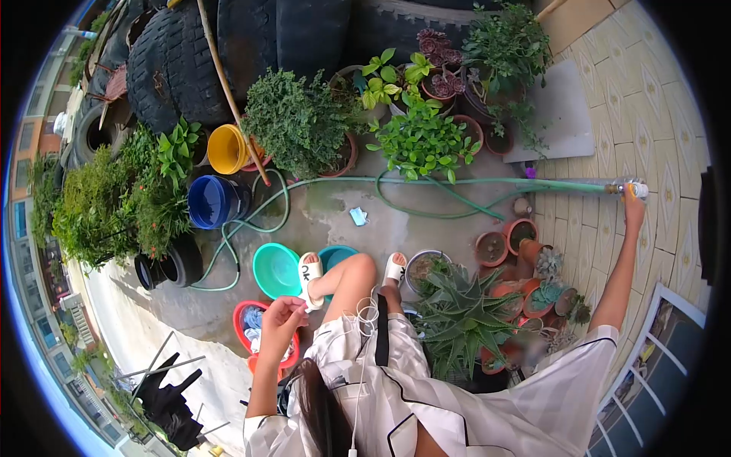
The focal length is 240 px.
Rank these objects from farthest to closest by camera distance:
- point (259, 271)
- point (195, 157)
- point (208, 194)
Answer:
1. point (208, 194)
2. point (259, 271)
3. point (195, 157)

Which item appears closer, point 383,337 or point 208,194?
point 383,337

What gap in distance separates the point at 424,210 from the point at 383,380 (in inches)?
40.60

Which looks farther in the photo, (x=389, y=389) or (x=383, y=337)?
(x=383, y=337)

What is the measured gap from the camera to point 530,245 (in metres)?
0.729

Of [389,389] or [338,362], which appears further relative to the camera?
[338,362]

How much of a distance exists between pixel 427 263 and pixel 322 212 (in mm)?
673

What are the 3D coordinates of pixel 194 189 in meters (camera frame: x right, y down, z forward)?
(-1.030, -0.230, 1.173)

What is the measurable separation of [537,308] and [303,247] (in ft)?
4.221

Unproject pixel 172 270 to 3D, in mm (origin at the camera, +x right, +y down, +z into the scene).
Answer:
(-1593, 378, 1484)

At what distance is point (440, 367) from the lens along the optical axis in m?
0.840

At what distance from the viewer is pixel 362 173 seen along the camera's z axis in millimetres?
1274

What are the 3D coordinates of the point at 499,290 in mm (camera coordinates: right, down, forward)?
(539, 249, 774)

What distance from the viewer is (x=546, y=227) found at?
0.874m

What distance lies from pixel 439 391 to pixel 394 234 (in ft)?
3.373

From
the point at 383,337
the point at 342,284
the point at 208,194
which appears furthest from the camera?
the point at 208,194

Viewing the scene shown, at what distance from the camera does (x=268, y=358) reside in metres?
0.298

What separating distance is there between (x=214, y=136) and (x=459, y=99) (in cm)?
132.8

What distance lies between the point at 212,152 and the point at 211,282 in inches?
47.77

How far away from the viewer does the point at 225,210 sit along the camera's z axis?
3.897 ft

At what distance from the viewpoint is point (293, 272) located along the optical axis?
1.423m

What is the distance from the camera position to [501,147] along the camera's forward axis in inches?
38.23

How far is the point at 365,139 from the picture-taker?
46.75 inches
